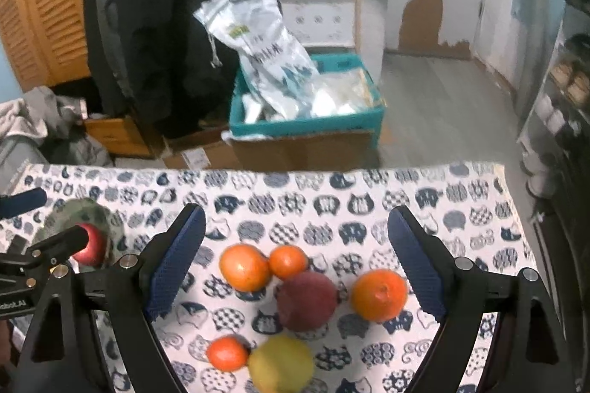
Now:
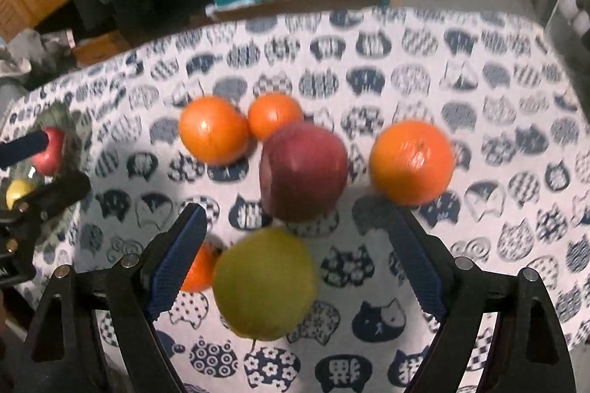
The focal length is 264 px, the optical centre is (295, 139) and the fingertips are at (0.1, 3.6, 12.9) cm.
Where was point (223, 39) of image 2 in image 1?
[245, 185]
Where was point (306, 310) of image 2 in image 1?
[305, 383]
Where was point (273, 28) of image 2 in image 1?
[286, 184]
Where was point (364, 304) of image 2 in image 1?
[344, 380]
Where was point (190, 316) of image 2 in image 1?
[221, 387]
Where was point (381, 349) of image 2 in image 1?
out of view
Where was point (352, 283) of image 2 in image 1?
[336, 367]
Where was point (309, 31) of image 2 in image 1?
[313, 189]
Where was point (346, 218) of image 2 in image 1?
[333, 328]
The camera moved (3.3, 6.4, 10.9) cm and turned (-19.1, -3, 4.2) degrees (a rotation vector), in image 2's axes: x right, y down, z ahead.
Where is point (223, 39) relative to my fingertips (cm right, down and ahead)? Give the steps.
Same point in image 1: (245, 185)
Lens distortion: too large to triangulate
Depth by eye: about 29.9 cm
Right of the camera: about -8.9 cm
Down from the camera: about -12.4 cm
Offset = (right, down, depth) - fingertips = (-8.9, -12.4, 29.9) - (0.1, 3.6, 12.9) = (-9.0, -16.0, 17.0) cm
Would the fingertips close on that exact spot? no
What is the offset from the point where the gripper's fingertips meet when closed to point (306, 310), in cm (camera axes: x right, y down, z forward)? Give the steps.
Same point in image 1: (305, 383)
Lens distortion: too large to triangulate
Depth by eye: about 13.7 cm
Right of the camera: about 0.7 cm
Down from the camera: about 10.5 cm
Offset = (right, down, depth) - fingertips = (0.7, 10.5, 13.7) - (0.1, 3.6, 12.9) = (0.6, 6.9, 0.8) cm
Would the fingertips close on that exact spot? no
